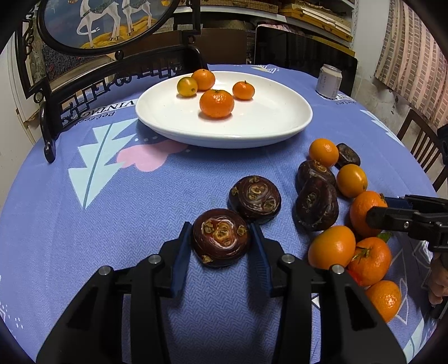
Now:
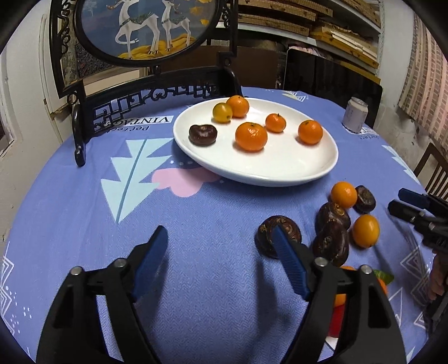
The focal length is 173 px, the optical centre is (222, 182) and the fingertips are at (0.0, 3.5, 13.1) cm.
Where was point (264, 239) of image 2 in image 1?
[237, 202]
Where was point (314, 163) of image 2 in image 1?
[286, 122]
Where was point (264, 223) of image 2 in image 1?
[235, 185]
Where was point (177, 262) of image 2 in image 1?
[145, 240]
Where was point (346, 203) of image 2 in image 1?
[327, 160]
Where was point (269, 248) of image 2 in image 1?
[243, 211]
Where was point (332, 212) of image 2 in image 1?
[313, 168]
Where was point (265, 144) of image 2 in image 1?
[232, 109]
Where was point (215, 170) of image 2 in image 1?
[179, 138]
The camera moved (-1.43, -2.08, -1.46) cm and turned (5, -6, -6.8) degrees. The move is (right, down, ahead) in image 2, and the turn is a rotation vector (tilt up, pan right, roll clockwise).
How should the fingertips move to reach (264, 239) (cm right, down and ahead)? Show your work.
Match in image 1: (237, 202)
Lens distortion: too large to triangulate
Estimated depth ≈ 14.2 cm
Right of the camera ≈ 3.7 cm
Down from the camera ≈ 4.9 cm
Offset = (right, down, depth) - fingertips = (3.7, 4.9, 14.2) - (0.0, 3.5, 13.1) = (3.7, 1.4, 1.1) cm
Is that point where the fingertips would close? maybe
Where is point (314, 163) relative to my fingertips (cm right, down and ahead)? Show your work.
Match in image 1: (286, 122)
Lens distortion: too large to triangulate
Estimated depth ≈ 22.6 cm
Right of the camera ≈ 13.5 cm
Down from the camera ≈ -2.8 cm
Offset = (right, down, depth) - fingertips = (13.5, -2.8, 22.6) - (0.0, 3.5, 13.1) = (13.5, -6.3, 9.5) cm
Is that point where the fingertips would close? no
